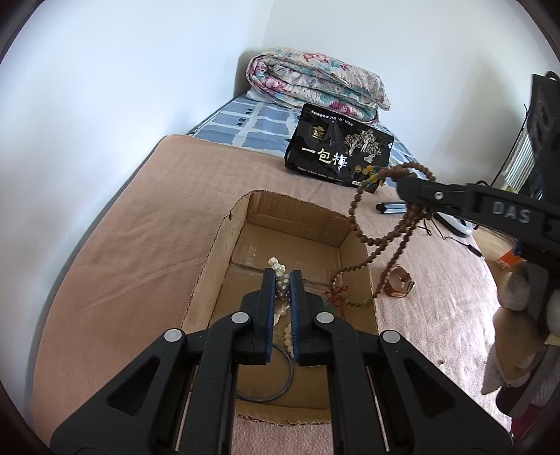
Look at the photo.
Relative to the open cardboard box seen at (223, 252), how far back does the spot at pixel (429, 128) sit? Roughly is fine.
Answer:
The spot at pixel (429, 128) sits 1117 mm further back.
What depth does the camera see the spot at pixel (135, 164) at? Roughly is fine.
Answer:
It's roughly 350 mm from the lens.
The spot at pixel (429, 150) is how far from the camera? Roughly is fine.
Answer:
1490 mm, roughly.
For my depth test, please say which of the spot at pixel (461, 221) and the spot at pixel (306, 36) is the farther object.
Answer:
The spot at pixel (306, 36) is further away.
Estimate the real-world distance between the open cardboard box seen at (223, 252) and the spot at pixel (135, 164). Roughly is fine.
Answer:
About 288 mm.
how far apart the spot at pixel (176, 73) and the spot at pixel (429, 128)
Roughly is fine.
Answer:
My estimate is 1825 mm.
